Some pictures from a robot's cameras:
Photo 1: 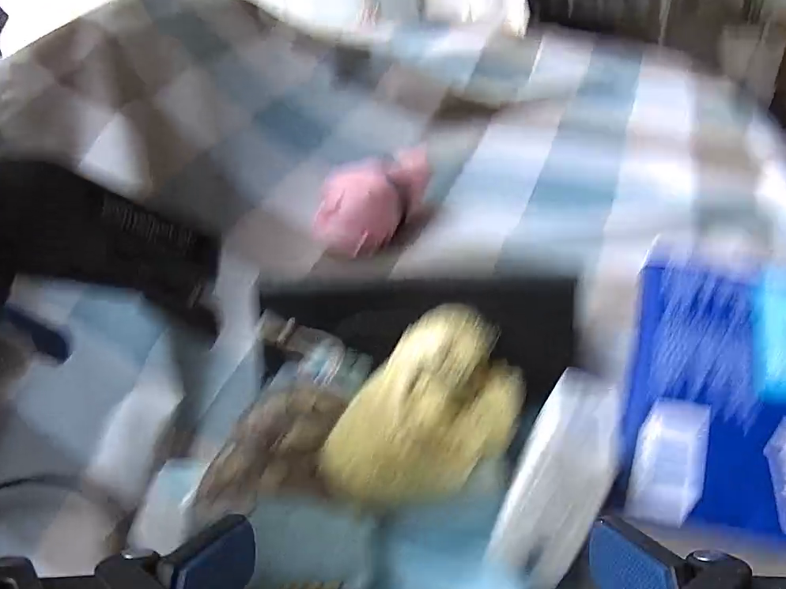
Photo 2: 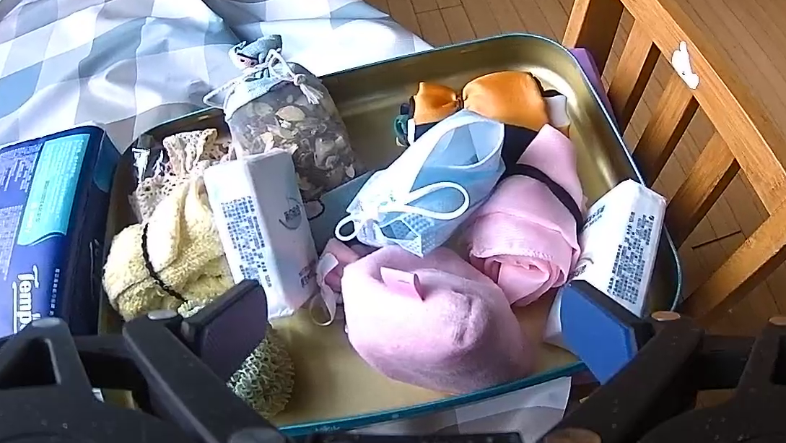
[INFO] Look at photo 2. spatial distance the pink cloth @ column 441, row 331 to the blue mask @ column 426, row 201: 65 millimeters
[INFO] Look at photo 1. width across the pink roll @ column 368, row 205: 79 millimeters
